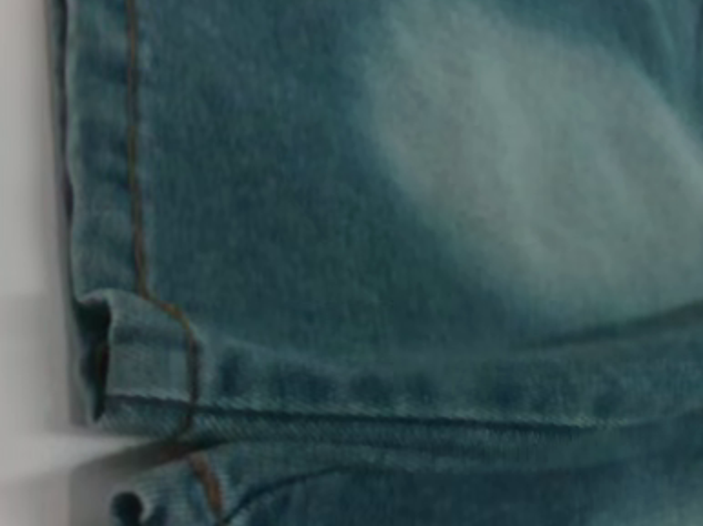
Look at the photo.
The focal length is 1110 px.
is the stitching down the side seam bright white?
no, the stitching down the side seam is brownish.
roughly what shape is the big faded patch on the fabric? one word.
oval
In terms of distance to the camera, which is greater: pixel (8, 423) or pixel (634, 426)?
Pixel (634, 426).
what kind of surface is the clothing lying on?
a plain whitish surface
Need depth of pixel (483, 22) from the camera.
Approximately 0.295m.
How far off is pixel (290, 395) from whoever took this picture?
Approximately 0.193m.
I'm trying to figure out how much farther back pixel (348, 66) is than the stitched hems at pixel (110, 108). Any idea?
Approximately 0.045m.
